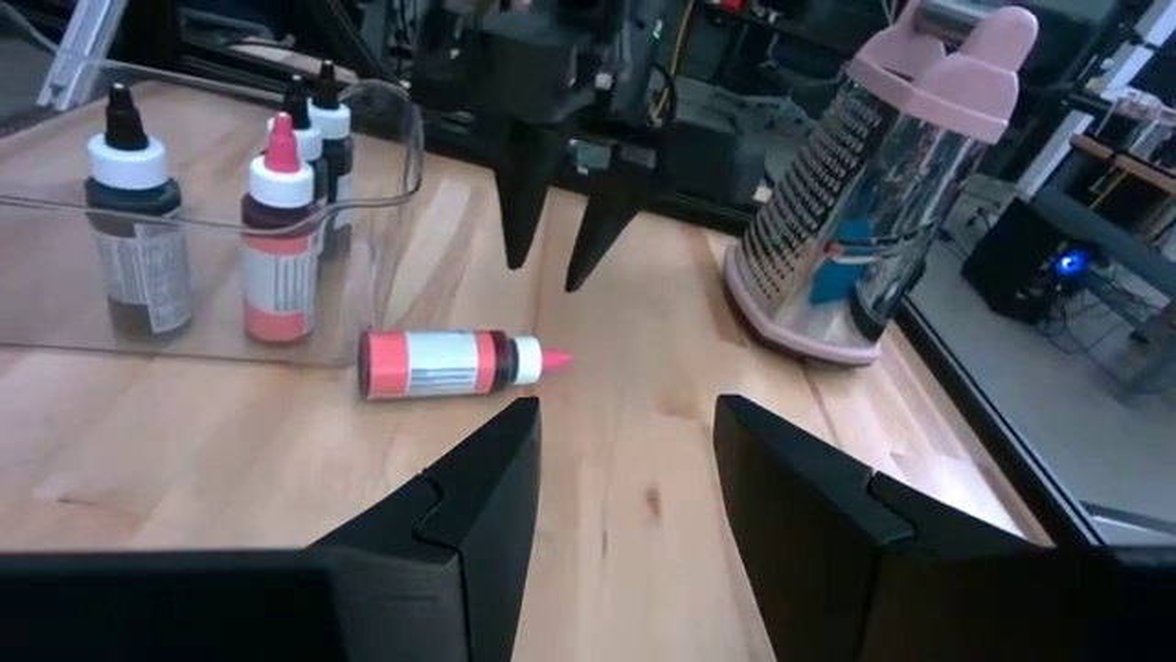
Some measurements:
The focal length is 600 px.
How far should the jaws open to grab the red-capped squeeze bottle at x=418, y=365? About 3.4 cm across.
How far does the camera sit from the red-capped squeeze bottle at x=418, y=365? Around 30.9 cm.
